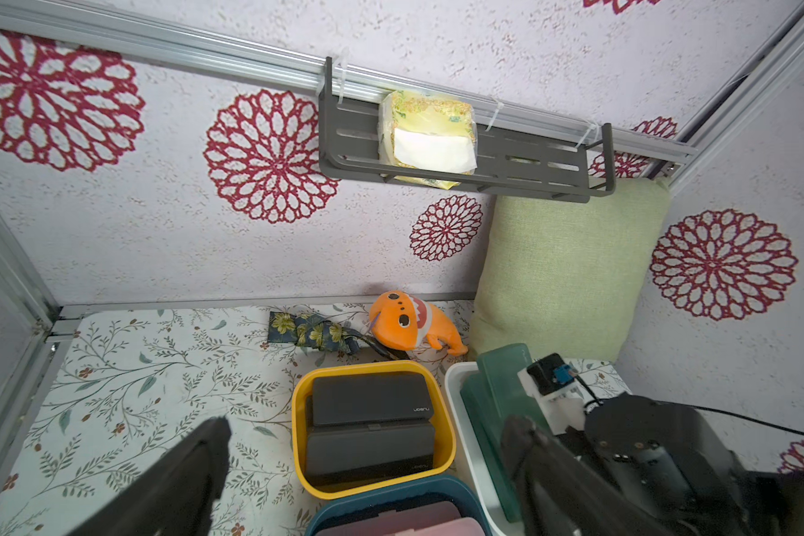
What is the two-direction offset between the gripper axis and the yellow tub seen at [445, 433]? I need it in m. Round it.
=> 0.11 to the right / 0.35 down
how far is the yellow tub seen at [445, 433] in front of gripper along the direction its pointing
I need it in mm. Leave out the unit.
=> 249
